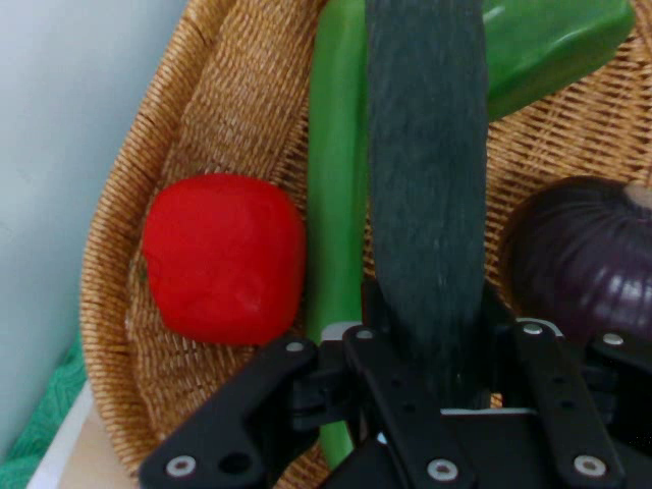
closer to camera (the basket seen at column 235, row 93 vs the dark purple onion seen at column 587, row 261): The dark purple onion.
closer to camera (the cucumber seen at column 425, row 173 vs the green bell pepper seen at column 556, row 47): The cucumber.
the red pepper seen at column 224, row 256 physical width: 7 centimeters.
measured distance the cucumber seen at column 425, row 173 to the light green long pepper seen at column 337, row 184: 14 centimeters.
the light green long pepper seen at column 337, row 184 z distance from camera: 29 centimeters.
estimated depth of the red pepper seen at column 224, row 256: 26 centimeters.
